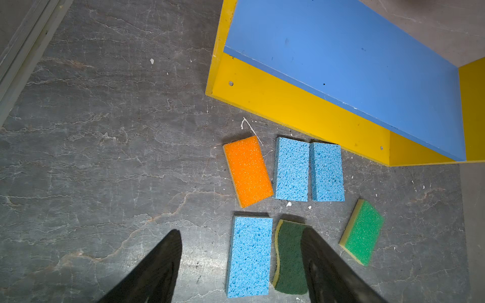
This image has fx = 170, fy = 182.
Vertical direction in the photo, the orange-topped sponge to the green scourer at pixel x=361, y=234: down.
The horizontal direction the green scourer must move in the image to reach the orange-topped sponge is left.
